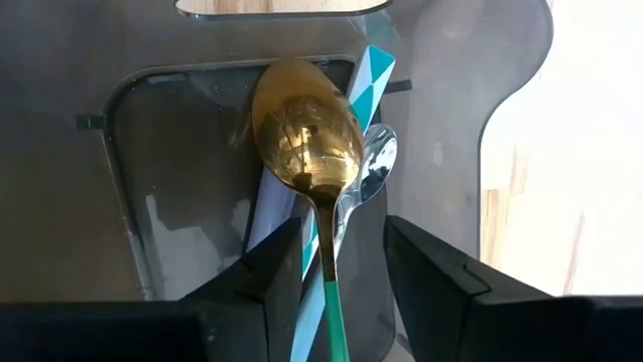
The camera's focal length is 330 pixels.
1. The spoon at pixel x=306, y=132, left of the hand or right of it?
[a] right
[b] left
b
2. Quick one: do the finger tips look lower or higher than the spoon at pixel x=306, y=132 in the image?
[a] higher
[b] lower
b
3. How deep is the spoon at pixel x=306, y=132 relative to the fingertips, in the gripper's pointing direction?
11 mm
